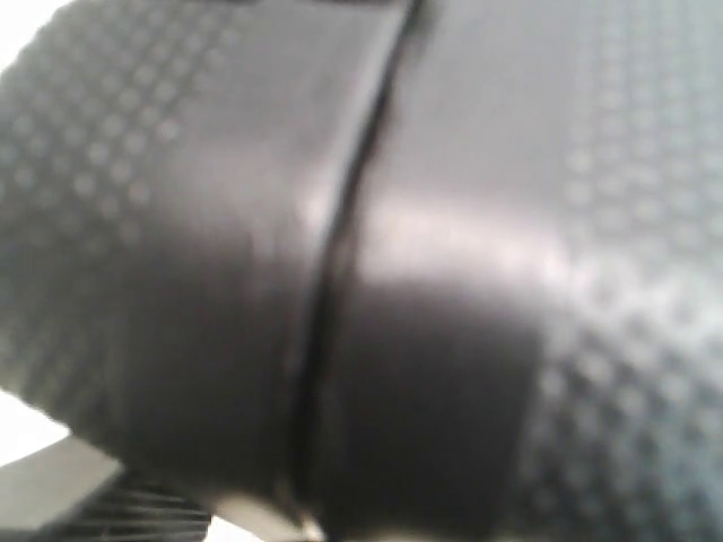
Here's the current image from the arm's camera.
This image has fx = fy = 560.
What's the depth of the spot at (414, 422) in this frame in millimetres?
Answer: 49
Depth of the spot at (529, 497) from the viewer in millimetres?
Answer: 50
what depth is the spot at (412, 461) at
Measure in millimetres.
Answer: 48
Can you estimate how far the spot at (412, 461) is from the spot at (436, 455) in millimetres?
Answer: 2
I want to know how far the spot at (491, 497) is from the camera. Measure in millimetres.
Answer: 49
